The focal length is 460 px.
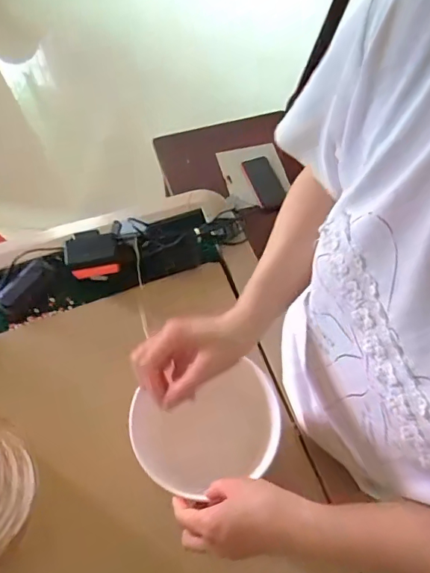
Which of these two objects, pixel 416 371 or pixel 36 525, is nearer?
pixel 416 371

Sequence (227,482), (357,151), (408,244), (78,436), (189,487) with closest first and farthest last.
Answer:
(408,244)
(357,151)
(227,482)
(189,487)
(78,436)

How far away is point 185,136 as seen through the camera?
4.060ft

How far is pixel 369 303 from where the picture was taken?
1.158 feet

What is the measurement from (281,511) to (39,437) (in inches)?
14.47

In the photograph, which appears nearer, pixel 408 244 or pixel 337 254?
pixel 408 244

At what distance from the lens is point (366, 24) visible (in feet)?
1.00

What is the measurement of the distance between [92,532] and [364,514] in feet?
1.28

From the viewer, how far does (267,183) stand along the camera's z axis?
121.0cm

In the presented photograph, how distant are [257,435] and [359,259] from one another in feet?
0.93

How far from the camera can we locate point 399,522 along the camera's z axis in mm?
388

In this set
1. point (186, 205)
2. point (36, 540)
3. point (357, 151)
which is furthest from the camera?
point (186, 205)

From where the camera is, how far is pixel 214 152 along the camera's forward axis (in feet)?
4.04

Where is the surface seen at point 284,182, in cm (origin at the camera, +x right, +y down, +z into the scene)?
(18.2, -27.4, 120.5)

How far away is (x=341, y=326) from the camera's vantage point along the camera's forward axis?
39.1 centimetres

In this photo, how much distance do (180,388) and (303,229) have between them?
0.672 feet

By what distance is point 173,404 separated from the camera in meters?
0.41

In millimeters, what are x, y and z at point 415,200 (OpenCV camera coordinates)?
(128, -55, 292)

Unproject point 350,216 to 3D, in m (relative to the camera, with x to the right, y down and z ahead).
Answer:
(0.106, -0.055, 0.359)

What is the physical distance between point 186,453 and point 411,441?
0.26 m

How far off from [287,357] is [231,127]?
0.84 meters

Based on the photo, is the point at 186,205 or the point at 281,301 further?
the point at 186,205

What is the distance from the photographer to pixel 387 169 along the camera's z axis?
30.9cm
